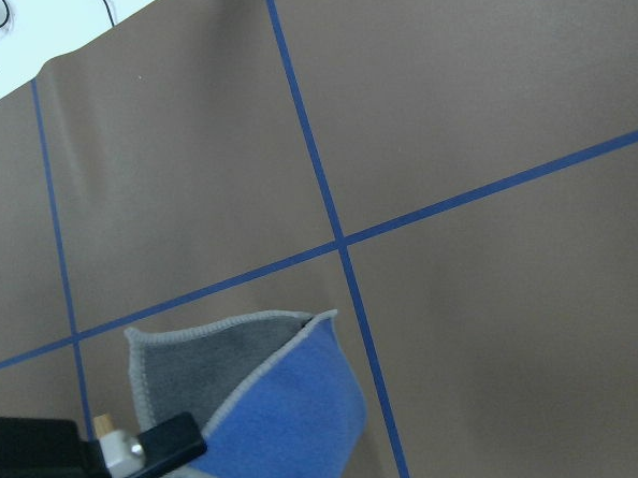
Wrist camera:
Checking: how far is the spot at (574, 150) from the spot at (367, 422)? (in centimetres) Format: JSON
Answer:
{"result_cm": 33.1}
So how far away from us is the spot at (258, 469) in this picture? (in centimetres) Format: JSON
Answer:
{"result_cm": 29.8}
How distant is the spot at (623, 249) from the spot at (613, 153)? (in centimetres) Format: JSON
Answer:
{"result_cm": 8.7}
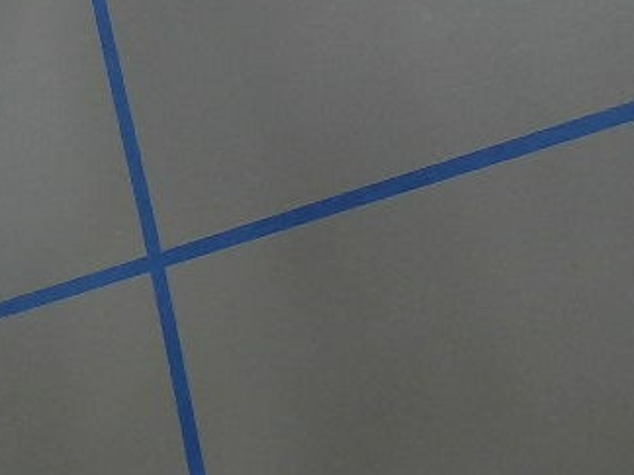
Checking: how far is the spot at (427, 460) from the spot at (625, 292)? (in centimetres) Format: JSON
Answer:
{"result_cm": 13.8}
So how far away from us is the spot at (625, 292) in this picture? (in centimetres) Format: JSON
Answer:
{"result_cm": 47.6}
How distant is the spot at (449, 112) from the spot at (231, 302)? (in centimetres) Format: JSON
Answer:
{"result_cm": 17.0}
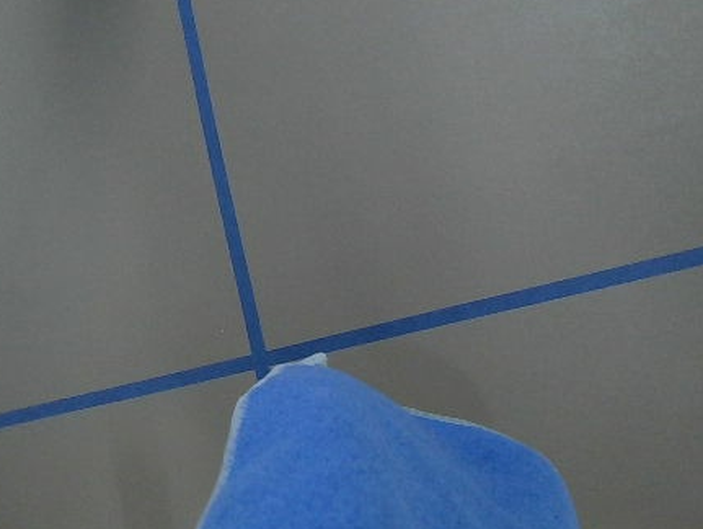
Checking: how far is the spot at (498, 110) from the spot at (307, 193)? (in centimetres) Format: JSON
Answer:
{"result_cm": 13.2}
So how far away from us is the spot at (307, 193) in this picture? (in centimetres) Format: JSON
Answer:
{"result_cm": 49.8}
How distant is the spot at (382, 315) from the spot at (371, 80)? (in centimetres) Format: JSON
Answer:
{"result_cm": 15.5}
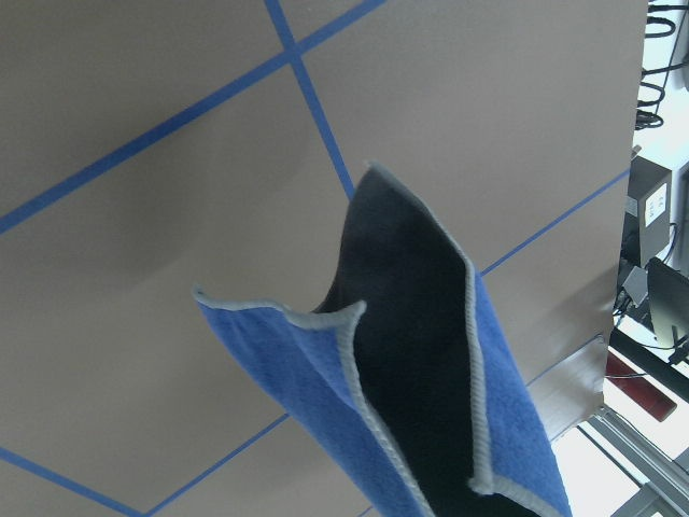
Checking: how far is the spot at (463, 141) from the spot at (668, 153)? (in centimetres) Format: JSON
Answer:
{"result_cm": 64.7}
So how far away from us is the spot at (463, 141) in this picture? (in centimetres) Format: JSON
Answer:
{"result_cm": 52.8}
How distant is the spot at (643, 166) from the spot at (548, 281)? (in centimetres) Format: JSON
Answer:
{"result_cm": 31.2}
